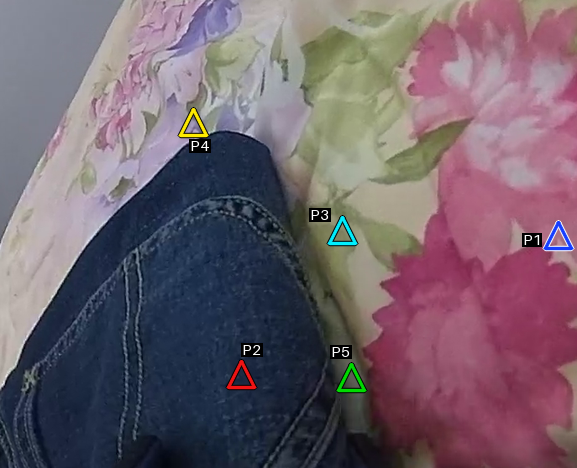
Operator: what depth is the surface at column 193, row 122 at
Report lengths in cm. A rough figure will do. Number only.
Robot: 29
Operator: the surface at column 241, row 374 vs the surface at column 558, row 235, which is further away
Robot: surface at column 241, row 374
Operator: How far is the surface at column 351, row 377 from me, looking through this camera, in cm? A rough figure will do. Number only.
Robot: 13
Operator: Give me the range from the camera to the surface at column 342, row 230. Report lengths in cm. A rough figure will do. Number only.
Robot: 16
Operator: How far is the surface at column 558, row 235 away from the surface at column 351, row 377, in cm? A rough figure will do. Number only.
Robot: 6
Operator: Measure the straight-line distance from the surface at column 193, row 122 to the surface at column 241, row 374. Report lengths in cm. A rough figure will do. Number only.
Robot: 18
